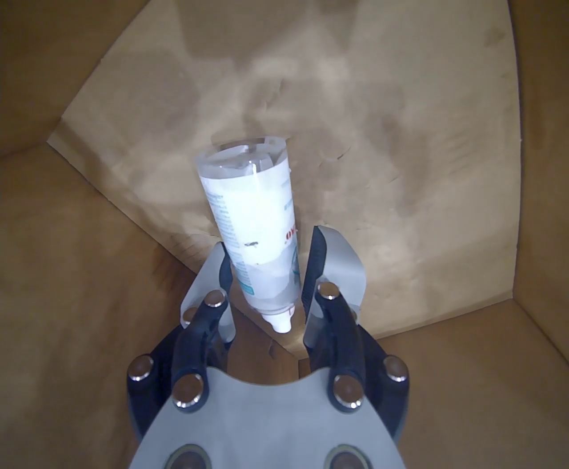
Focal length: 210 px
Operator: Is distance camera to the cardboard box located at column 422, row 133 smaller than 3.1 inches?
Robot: nope
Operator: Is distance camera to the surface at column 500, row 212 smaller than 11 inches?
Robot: yep
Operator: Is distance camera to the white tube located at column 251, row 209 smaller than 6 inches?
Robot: yep
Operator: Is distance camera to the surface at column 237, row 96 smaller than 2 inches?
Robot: nope
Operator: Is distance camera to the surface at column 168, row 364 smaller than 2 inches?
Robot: nope
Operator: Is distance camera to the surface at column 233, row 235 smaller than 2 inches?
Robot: nope
